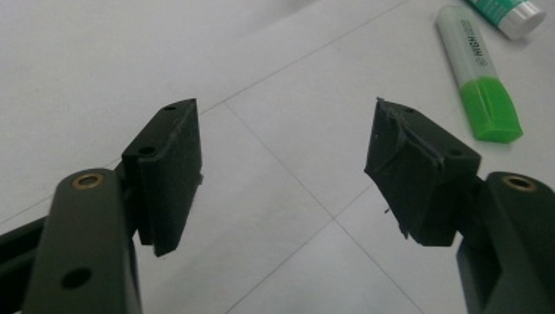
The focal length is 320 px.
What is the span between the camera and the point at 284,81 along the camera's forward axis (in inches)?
8.03

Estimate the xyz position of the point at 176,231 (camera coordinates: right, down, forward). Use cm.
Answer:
(-2.8, 2.1, 8.9)

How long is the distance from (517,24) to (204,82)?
236 millimetres

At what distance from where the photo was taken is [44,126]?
164 millimetres

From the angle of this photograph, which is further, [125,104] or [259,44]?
[259,44]

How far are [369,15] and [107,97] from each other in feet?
0.657

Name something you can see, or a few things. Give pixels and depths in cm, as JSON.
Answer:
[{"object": "highlighter", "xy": [479, 74], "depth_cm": 21.0}]

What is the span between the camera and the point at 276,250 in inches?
5.85

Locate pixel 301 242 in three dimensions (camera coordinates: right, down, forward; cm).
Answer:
(1.1, 4.1, 15.2)

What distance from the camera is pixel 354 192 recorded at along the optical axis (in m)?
0.169

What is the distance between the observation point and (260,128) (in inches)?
7.20

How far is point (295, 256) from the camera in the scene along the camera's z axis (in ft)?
0.486

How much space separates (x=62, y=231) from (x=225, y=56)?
170 millimetres

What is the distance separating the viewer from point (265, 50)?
216mm

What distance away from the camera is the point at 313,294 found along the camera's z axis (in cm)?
14.1

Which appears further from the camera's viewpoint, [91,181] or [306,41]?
[306,41]

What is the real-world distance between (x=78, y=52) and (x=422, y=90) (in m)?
0.224

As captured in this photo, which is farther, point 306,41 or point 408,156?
point 306,41
